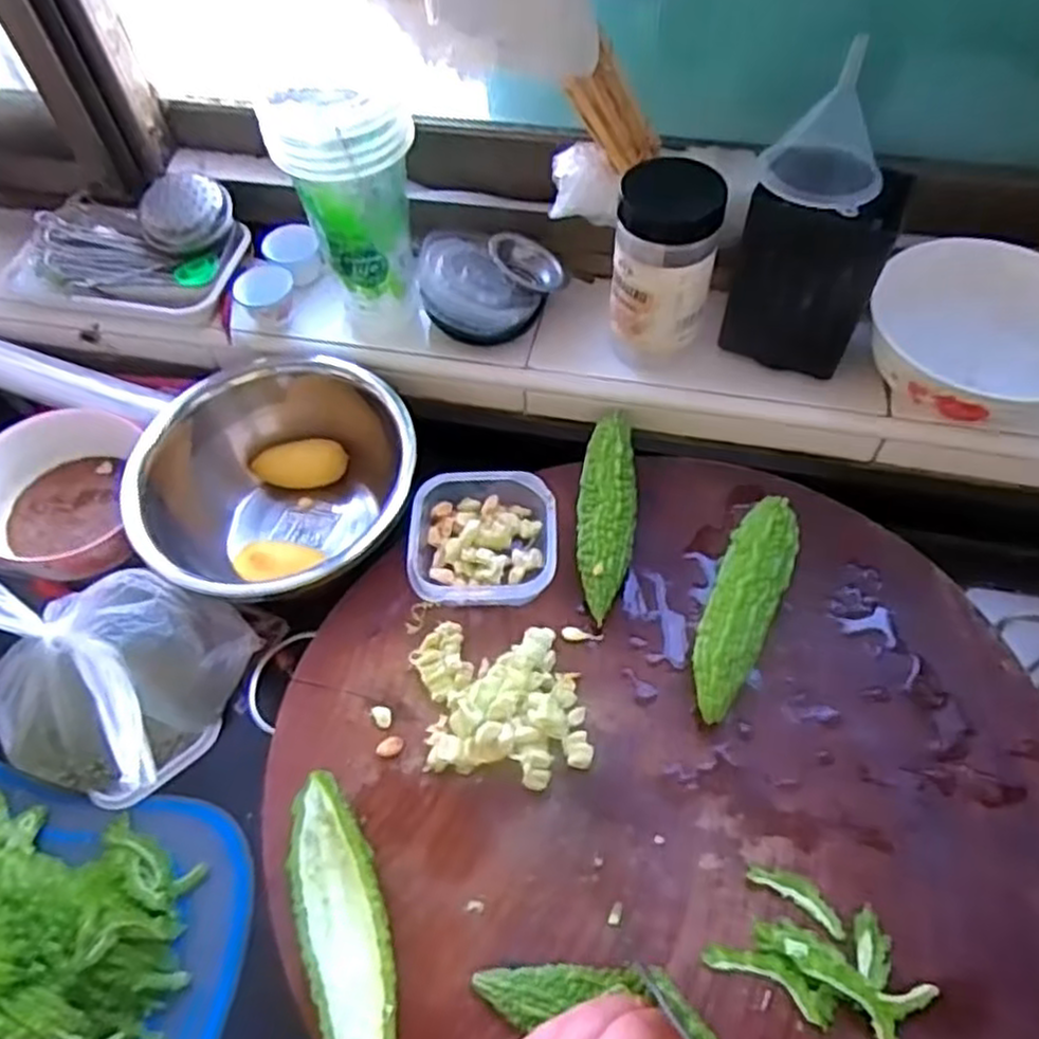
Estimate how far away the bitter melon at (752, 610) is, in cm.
46.4
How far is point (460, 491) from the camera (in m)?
0.49
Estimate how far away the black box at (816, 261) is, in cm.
49.5
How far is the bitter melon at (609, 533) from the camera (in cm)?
50.4
